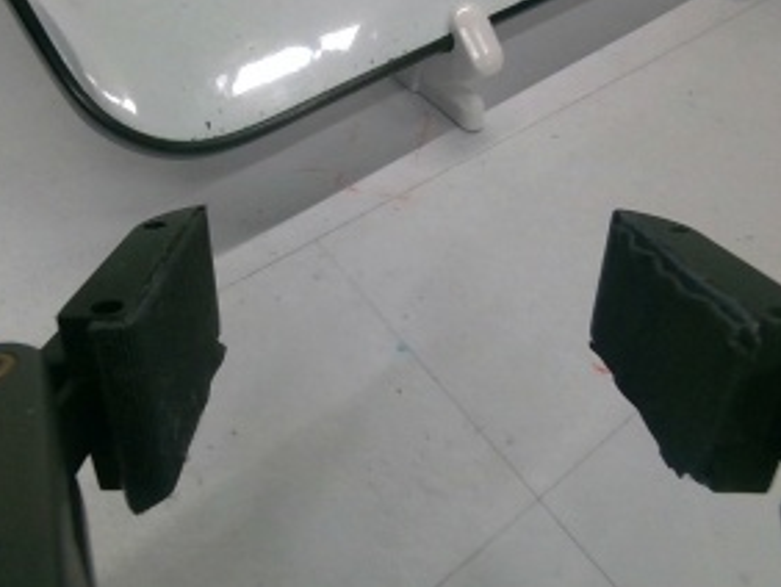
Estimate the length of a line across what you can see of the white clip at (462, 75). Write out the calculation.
True size ≈ 3.1 cm
Opposite edges: (435, 106), (497, 38)
Size in the image = √((497 − 435)² + (106 − 38)²) = 92 px
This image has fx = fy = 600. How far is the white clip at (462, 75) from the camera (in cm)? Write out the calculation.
Depth = focal length × true size / size in the image = 600 × 3.1 / 92 = 20.2 cm
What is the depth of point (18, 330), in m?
0.15
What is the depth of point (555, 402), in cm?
15.4
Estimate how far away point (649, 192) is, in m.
0.20
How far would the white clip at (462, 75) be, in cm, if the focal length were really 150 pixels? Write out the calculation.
Depth = focal length × true size / size in the image = 150 × 3.1 / 92 = 5.1 cm
